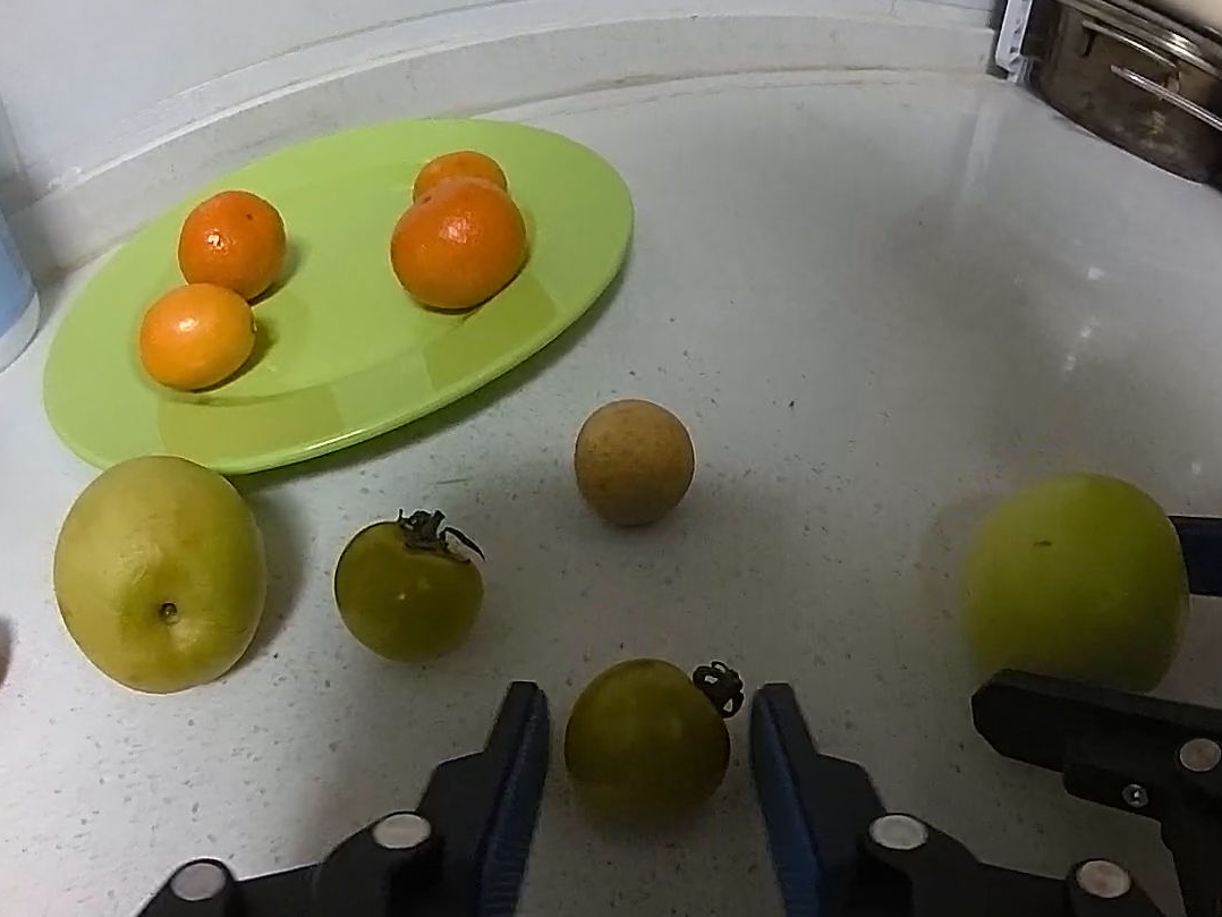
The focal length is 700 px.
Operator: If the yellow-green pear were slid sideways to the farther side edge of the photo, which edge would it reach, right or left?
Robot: right
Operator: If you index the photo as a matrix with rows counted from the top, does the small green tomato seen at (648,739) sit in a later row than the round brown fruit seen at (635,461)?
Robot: yes
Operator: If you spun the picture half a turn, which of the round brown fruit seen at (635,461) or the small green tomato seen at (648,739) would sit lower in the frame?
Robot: the round brown fruit
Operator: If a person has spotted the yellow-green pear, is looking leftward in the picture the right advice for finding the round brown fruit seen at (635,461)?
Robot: no
